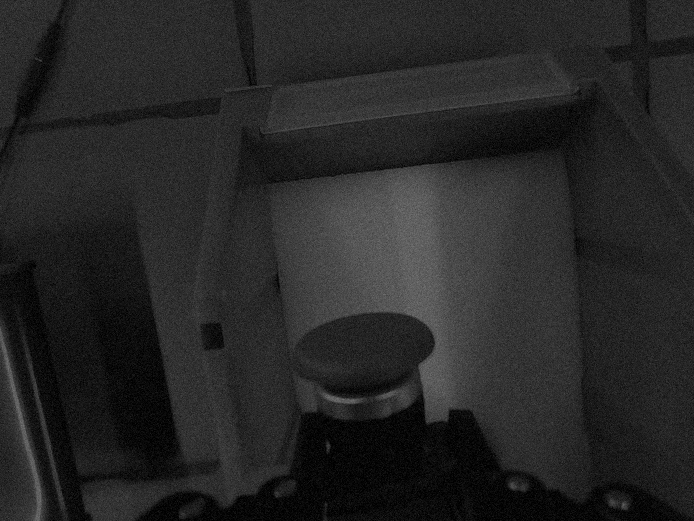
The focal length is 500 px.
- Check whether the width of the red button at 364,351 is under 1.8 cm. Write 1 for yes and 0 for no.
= 0
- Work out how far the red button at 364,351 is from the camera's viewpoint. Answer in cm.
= 14
